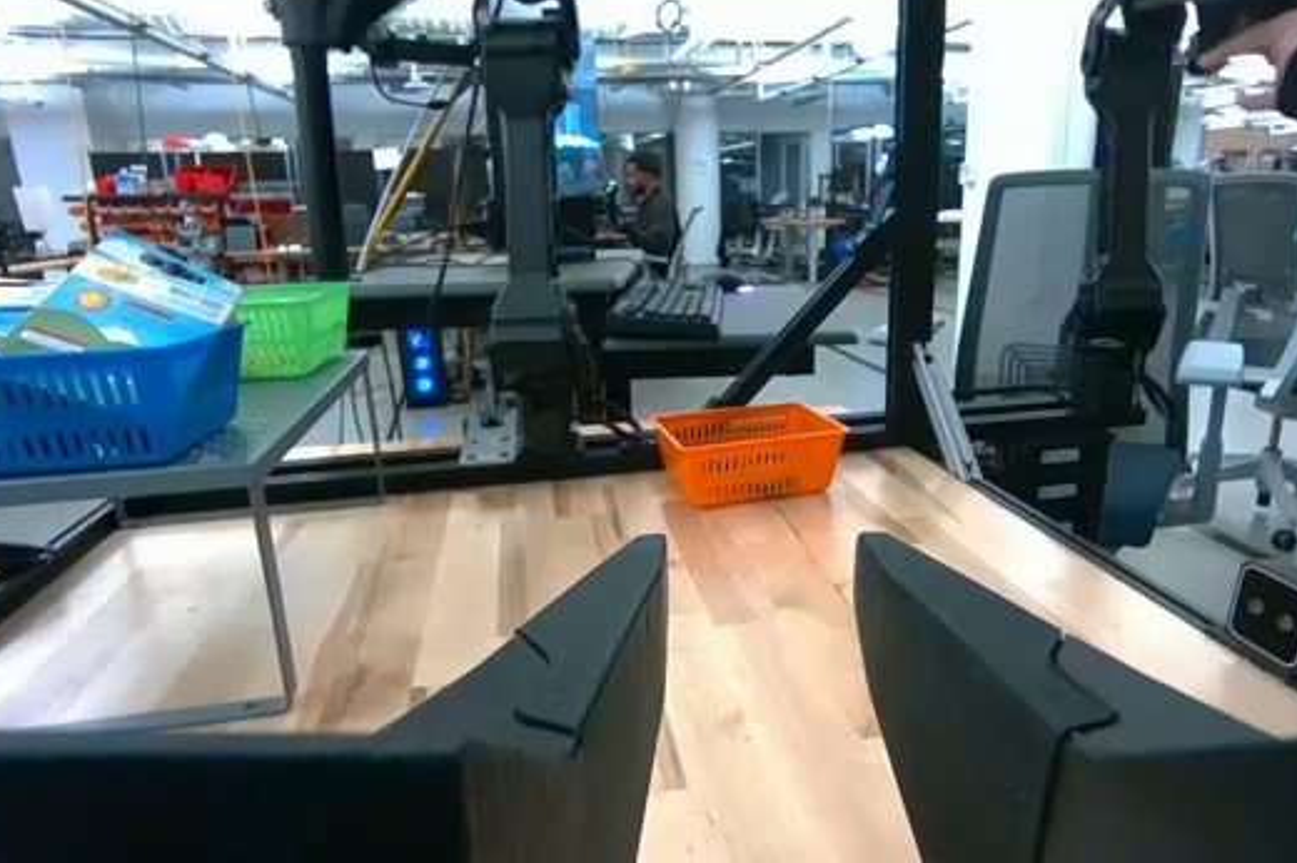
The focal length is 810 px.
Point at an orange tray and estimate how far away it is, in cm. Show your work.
Location: (744, 452)
Opposite edges: (664, 463), (842, 443)
Span in the image = √((842 - 664)² + (463 - 443)²) = 179 px
True span ≈ 15.2 cm
Distance from the camera = focal length × true span / span in the image = 810 × 15.2 / 179 = 68.8 cm
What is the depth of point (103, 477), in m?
0.365
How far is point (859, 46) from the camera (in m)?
3.849
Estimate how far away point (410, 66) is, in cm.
127.2
